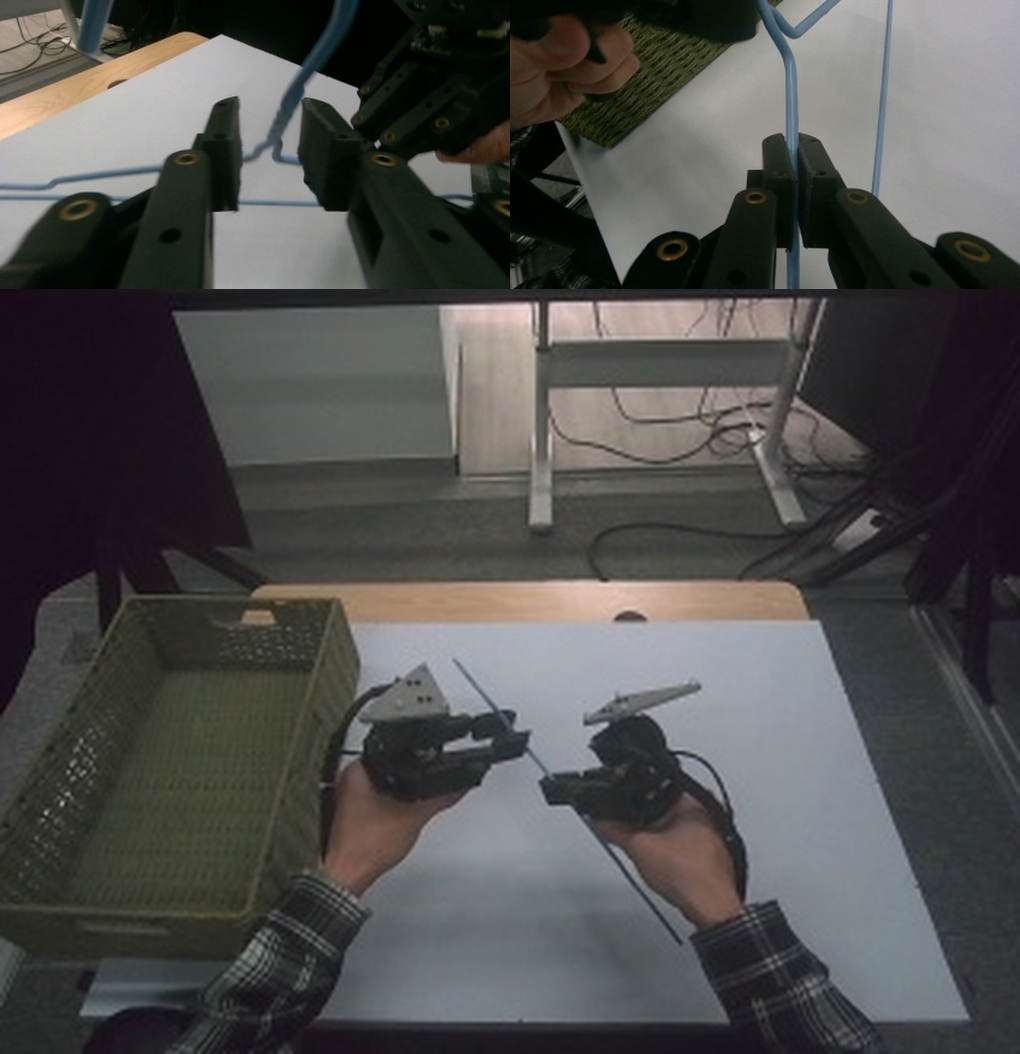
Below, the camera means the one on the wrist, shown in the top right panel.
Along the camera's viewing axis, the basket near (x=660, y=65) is 299 millimeters out.
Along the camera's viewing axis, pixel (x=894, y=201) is 200 millimeters out.
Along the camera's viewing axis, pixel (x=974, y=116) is 210 millimeters out.
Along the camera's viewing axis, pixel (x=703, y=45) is 316 millimeters out.
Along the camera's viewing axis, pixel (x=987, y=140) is 199 millimeters out.
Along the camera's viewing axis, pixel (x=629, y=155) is 305 millimeters out.
